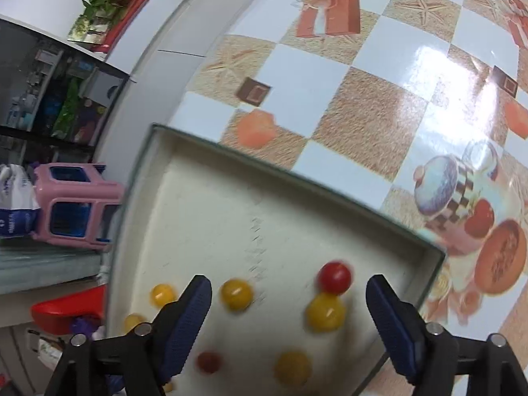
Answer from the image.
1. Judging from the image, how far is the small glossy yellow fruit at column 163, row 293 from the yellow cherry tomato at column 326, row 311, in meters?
About 0.13 m.
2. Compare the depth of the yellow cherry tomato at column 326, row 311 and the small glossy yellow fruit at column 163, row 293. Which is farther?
The small glossy yellow fruit.
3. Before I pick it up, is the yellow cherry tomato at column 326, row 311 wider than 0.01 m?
Yes.
